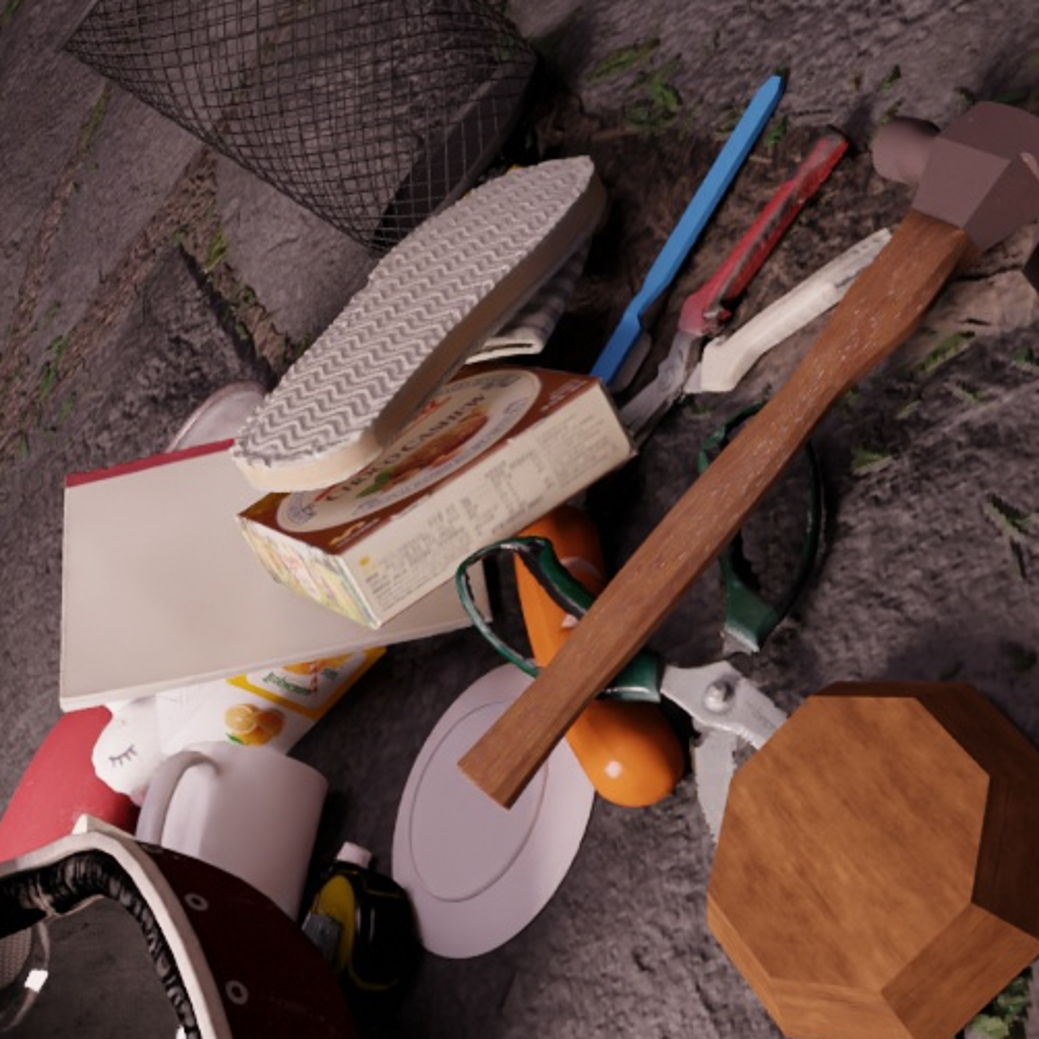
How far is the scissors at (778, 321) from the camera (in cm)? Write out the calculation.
Edge pixels: (848, 148), (624, 420)
Real span across the view ≈ 15.2 cm
Span in the image = √((848 - 624)² + (420 - 148)²) = 352 px
Focal length ≈ 1900 px
Distance from the camera = focal length · real span / span in the image = 1900 · 15.2 / 352 = 82.0 cm
